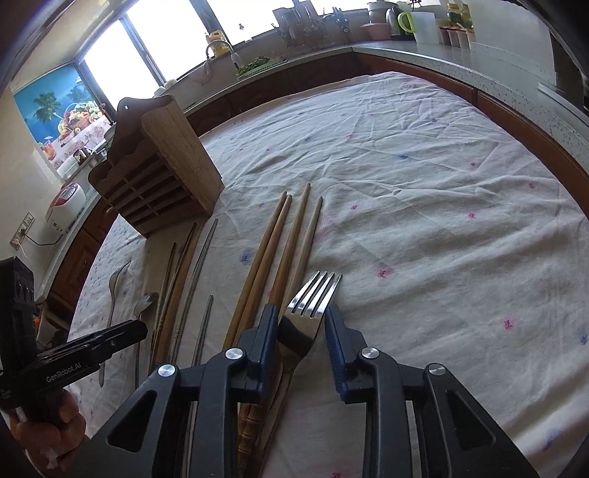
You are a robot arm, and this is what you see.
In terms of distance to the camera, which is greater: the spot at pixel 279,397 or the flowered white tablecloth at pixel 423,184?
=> flowered white tablecloth at pixel 423,184
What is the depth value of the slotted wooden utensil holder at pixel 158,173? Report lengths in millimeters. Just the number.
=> 192
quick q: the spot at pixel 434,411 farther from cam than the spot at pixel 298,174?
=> No
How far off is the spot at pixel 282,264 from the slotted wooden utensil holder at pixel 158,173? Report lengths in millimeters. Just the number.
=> 165
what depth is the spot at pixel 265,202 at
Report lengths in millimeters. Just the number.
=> 215
